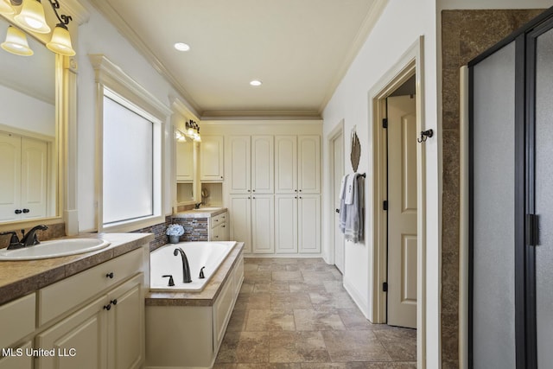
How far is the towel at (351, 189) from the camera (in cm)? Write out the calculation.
Endpoints: (352, 173), (348, 204)
Physical span ≈ 31.7 cm
Apparent span = √((352 − 348)² + (204 − 173)²) = 31 px
Focal length ≈ 270 px
Distance = focal length × physical span / apparent span = 270 × 31.7 / 31 = 276.1 cm
